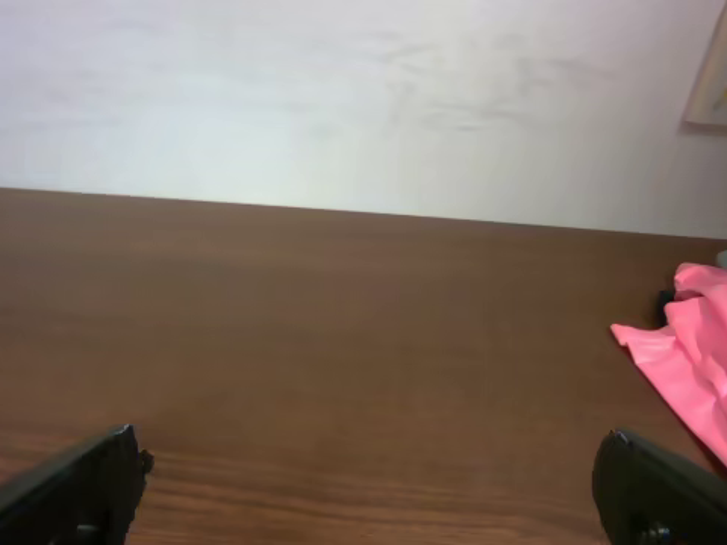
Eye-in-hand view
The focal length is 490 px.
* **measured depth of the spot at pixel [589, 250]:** 567 mm
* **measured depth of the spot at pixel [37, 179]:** 623 mm
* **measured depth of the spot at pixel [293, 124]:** 576 mm
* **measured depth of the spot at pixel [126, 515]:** 90 mm
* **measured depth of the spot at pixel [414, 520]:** 266 mm
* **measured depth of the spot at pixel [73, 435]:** 303 mm
